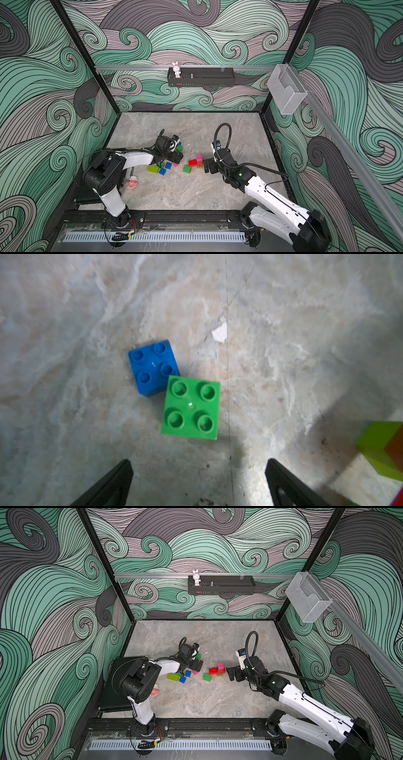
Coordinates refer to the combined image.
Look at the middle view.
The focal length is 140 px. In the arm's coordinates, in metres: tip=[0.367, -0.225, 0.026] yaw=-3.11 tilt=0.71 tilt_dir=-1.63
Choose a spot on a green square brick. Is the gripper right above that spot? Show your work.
Green square brick: pixel (191, 408)
Spot straight below the gripper: (197, 455)
Error right in the image ≈ -0.007 m
Error up in the image ≈ 0.033 m
Image right, in the arm's axes = (cos(yaw), sin(yaw)) = (cos(-3.11), sin(-3.11)) = (-1.000, -0.032)
Image up, in the arm's axes = (-sin(yaw), cos(yaw)) = (0.032, -1.000)
Move = error right × image right + error up × image up = -0.007 × (-1.000, -0.032) + 0.033 × (0.032, -1.000) = (0.008, -0.033) m
Target = tip + move = (0.367, -0.225) + (0.008, -0.033) = (0.375, -0.258) m
Length of the move = √(0.008² + (-0.033)²) = 0.034 m
Lined up (within 0.02 m)? 0.034 ≥ 0.02, so no
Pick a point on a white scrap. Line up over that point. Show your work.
White scrap: pixel (219, 333)
Spot straight below the gripper: (197, 455)
Error right in the image ≈ 0.021 m
Error up in the image ≈ 0.103 m
Image right, in the arm's axes = (cos(yaw), sin(yaw)) = (cos(-3.11), sin(-3.11)) = (-1.000, -0.032)
Image up, in the arm's axes = (-sin(yaw), cos(yaw)) = (0.032, -1.000)
Move = error right × image right + error up × image up = 0.021 × (-1.000, -0.032) + 0.103 × (0.032, -1.000) = (-0.018, -0.104) m
Target = tip + move = (0.367, -0.225) + (-0.018, -0.104) = (0.349, -0.329) m
Length of the move = √((-0.018)² + (-0.104)²) = 0.106 m
Lined up before the move (within 0.02 m)? 0.106 ≥ 0.02, so no
